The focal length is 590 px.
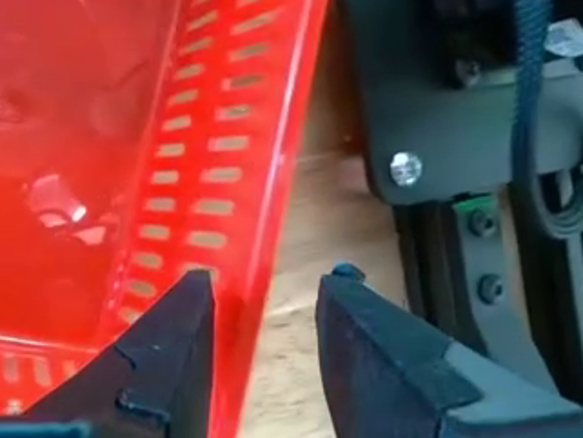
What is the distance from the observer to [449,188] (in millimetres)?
182

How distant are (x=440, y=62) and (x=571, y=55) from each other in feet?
0.11

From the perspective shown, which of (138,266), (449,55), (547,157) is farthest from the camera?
(547,157)

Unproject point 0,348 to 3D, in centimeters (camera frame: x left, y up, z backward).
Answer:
(7.4, -3.3, -14.3)

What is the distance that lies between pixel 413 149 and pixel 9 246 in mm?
115

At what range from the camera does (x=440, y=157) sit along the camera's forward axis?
181 millimetres

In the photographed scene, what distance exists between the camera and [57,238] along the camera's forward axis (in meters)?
0.15

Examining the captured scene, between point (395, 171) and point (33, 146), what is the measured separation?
0.328ft

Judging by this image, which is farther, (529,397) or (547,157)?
(547,157)

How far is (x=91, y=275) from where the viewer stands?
155 millimetres

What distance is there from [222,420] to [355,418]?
0.03m

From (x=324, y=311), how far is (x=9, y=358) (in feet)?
0.29

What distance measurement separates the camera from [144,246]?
6.07 inches

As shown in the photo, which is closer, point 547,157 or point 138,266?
point 138,266

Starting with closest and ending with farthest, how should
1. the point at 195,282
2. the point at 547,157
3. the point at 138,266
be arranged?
the point at 195,282, the point at 138,266, the point at 547,157

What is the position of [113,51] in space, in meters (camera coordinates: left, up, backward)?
(0.049, 0.046, -0.156)

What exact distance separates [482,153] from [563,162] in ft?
0.10

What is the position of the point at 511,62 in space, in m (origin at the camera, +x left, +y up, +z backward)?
(-0.062, 0.045, -0.177)

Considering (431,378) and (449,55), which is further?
(449,55)

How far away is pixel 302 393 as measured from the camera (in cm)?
18.5

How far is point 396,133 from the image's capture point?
174 mm

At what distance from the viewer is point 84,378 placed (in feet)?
0.21

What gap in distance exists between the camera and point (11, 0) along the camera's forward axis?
143mm
